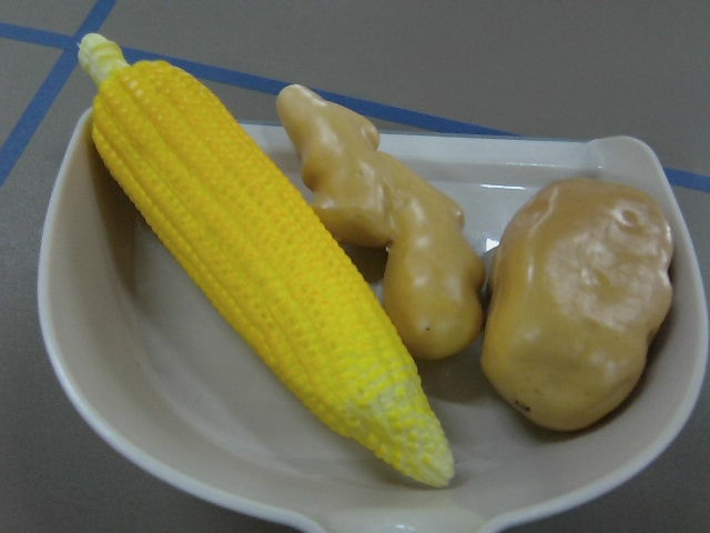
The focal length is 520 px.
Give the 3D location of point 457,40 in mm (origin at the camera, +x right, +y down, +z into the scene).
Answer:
(58, -129, 291)

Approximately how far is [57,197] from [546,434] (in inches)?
7.69

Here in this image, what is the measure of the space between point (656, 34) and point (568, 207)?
0.674ft

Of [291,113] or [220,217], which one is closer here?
[220,217]

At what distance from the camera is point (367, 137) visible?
0.211 m

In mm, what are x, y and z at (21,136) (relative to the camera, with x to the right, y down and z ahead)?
(-157, -63, 241)

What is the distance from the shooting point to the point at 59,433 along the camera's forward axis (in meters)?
0.187

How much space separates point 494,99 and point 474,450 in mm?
180

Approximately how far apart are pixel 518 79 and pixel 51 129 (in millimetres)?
239

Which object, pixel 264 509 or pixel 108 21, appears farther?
pixel 108 21

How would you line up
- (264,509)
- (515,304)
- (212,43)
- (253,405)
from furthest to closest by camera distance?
(212,43), (253,405), (515,304), (264,509)

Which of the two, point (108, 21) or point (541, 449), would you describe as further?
point (108, 21)

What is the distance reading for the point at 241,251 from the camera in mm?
175

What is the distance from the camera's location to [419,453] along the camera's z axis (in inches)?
6.28

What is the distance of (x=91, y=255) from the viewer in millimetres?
193

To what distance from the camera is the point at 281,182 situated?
0.187m

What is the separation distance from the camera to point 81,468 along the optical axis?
0.598 ft

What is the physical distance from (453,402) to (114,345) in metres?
0.127

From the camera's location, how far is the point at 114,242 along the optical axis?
0.209m

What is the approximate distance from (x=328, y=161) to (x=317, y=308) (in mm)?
65

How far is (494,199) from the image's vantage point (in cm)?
24.3

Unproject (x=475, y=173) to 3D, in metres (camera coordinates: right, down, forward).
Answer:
(0.057, -0.046, 0.247)

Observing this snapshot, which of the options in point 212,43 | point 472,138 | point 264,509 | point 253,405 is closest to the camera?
point 264,509
